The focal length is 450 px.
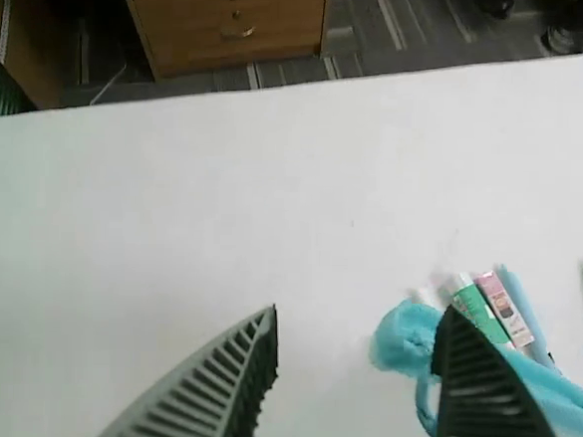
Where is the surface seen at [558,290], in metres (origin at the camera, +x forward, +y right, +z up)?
(0.360, 0.216, -0.058)

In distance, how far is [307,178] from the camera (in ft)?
1.30

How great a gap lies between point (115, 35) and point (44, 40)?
9.50 inches

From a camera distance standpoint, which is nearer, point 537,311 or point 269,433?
point 269,433

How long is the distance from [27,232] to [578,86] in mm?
531

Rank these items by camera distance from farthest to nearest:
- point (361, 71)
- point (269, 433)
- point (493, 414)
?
point (361, 71) → point (269, 433) → point (493, 414)

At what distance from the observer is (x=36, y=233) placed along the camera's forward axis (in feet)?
1.20

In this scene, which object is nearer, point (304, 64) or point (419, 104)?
point (419, 104)

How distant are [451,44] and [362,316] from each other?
4.538ft

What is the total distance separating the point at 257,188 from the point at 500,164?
223 millimetres

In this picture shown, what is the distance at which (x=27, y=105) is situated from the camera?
3.657ft

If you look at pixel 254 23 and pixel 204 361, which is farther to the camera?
pixel 254 23

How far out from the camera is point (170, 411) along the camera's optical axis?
88 mm

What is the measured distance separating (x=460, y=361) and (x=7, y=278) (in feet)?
1.16

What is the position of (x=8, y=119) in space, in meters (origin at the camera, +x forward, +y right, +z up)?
(0.409, -0.252, 0.088)

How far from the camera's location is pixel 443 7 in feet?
5.10

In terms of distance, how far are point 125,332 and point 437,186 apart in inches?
11.18

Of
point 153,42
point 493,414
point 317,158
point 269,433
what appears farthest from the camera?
point 153,42

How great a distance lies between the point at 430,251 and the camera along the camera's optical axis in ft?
1.22

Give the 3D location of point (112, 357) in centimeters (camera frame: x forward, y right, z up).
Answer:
(32.5, -12.8, -10.0)

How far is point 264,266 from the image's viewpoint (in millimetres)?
360

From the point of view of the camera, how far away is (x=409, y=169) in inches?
15.93

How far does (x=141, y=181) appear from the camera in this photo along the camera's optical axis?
1.275 feet
